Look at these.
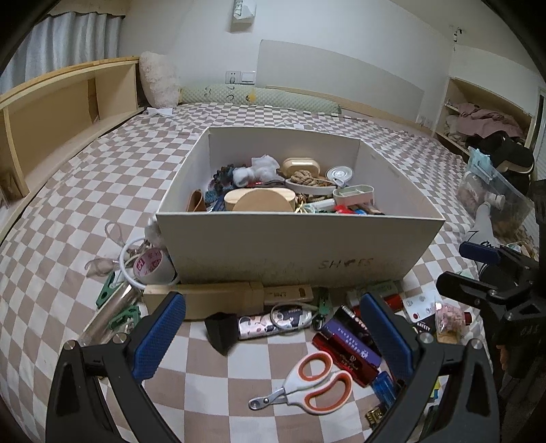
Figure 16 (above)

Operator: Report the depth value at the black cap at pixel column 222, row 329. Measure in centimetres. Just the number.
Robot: 17
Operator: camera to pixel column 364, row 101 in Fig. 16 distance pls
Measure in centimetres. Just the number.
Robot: 104
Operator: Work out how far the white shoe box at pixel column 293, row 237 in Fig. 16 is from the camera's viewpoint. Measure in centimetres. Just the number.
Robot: 18
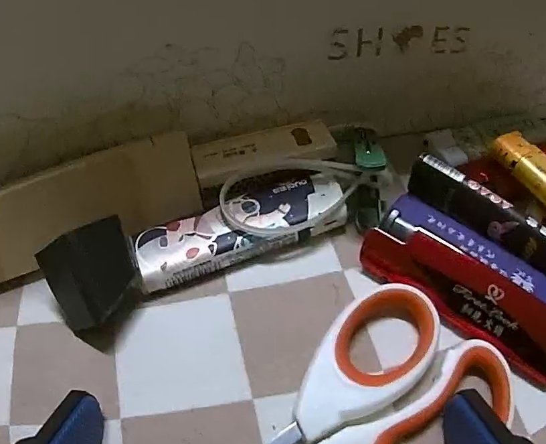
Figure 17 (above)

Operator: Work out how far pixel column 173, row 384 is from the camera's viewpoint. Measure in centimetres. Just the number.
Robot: 11
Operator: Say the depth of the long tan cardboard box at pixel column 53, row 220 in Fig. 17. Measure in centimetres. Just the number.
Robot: 13
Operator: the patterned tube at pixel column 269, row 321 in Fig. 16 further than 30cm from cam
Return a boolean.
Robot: False
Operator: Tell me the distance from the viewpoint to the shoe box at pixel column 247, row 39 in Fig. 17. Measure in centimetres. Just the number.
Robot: 13
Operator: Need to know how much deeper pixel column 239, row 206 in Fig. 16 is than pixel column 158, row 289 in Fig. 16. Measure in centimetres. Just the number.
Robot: 4
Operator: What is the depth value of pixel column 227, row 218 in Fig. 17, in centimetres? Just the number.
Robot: 14
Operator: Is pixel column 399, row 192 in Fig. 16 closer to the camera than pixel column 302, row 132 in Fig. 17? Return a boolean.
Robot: False
